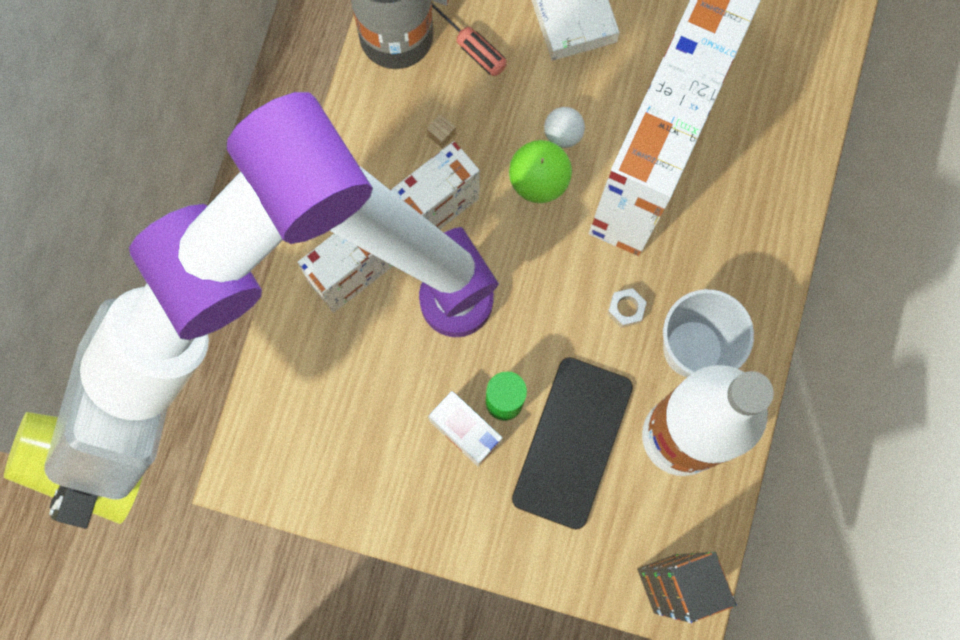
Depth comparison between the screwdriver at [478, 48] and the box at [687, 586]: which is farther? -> The screwdriver sits farther back.
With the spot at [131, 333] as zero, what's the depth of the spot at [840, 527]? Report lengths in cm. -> My estimate is 76 centimetres.
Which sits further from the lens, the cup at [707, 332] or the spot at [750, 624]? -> That's the spot at [750, 624].
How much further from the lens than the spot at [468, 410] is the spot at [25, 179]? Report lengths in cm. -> That's about 26 centimetres.
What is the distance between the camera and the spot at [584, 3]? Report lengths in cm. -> Roughly 124 centimetres.
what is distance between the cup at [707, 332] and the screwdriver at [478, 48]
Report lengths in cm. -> Around 36 centimetres.
